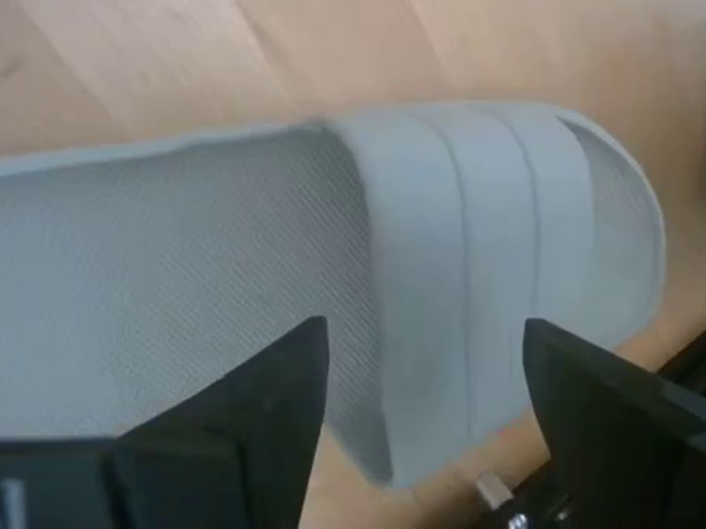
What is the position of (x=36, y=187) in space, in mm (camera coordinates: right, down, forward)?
(-81, -20, 129)

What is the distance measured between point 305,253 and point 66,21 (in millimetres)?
84

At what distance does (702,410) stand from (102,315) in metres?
0.143

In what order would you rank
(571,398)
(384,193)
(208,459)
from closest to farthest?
(208,459) < (571,398) < (384,193)

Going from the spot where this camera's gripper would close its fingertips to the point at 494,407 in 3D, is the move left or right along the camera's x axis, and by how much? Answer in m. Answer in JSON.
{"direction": "right", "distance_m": 0.022}

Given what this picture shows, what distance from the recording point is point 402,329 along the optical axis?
0.386 ft

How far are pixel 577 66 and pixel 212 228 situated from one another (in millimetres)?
135

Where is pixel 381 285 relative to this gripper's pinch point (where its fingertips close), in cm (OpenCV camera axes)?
(-1.2, -1.3, 0.5)

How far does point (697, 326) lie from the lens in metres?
0.210

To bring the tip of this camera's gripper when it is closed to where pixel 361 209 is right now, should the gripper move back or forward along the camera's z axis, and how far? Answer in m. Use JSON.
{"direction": "forward", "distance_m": 0.038}

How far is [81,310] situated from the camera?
13.9 cm

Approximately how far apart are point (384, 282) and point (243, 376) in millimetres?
46

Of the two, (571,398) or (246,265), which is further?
(246,265)

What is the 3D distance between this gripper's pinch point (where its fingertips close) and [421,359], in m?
0.015

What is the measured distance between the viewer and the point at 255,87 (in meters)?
0.138

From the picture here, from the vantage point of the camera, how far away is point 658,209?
15.7 cm

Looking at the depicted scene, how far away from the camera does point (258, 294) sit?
15.0 centimetres

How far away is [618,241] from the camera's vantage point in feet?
0.536

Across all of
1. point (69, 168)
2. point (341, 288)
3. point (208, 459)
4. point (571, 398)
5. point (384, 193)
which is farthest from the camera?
point (341, 288)

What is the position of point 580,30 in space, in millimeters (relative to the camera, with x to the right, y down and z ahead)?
(79, -81, 160)

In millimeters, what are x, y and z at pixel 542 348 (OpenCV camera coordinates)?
(38, 17, 94)

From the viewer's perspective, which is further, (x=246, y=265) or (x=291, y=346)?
(x=246, y=265)

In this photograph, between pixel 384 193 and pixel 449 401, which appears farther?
pixel 449 401

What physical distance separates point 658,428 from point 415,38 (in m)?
0.128

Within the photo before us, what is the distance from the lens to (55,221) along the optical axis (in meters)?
0.133

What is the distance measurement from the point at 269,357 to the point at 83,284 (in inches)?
3.27

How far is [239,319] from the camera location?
151 millimetres
